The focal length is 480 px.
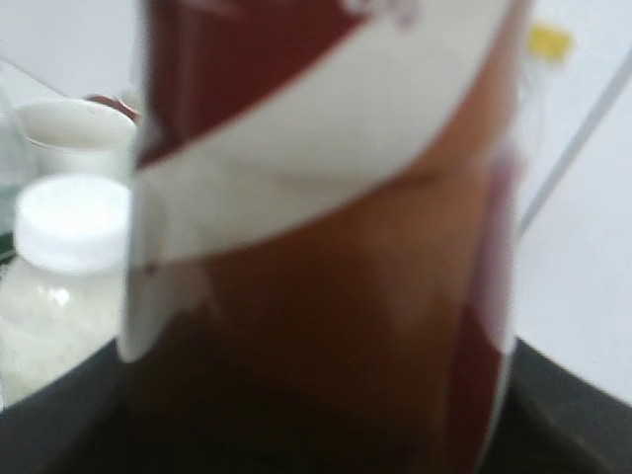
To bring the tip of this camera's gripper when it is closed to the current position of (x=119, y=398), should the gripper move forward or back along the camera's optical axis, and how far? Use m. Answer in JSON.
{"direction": "back", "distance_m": 0.049}

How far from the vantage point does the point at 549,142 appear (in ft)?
1.151

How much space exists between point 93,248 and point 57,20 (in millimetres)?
407

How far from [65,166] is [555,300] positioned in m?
0.374

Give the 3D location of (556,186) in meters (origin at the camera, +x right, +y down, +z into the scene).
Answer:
(0.175, -0.024, 0.358)

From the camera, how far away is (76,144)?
358 millimetres

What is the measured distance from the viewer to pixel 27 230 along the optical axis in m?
0.166

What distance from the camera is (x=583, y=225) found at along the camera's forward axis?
1.178 feet

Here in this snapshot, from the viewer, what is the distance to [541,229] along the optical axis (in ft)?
1.223

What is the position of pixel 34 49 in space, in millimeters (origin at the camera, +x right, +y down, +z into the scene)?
(-291, -173, 500)

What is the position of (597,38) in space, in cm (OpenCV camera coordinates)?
(18.3, -11.8, 31.9)

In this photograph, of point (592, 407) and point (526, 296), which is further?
point (526, 296)

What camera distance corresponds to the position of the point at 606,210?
0.349 metres

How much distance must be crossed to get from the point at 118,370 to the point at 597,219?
361 millimetres

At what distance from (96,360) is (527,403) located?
0.070m

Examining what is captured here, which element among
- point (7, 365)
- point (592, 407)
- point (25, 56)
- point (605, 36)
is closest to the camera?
point (592, 407)

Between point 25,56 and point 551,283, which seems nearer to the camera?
point 551,283

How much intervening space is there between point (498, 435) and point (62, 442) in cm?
6.0

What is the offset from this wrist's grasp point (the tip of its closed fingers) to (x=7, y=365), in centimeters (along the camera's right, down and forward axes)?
(-10.4, 2.4, 4.5)

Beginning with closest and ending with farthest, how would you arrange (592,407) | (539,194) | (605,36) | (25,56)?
(592,407) < (605,36) < (539,194) < (25,56)

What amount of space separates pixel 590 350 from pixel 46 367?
37.9 centimetres

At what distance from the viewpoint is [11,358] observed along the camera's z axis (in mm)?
165

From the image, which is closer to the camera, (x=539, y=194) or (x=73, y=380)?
(x=73, y=380)

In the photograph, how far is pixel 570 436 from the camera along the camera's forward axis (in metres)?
0.061

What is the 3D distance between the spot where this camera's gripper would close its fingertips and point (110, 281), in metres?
0.093

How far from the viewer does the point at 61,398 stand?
7.2cm

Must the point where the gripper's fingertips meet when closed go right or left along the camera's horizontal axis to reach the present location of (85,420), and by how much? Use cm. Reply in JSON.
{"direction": "left", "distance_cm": 3.0}
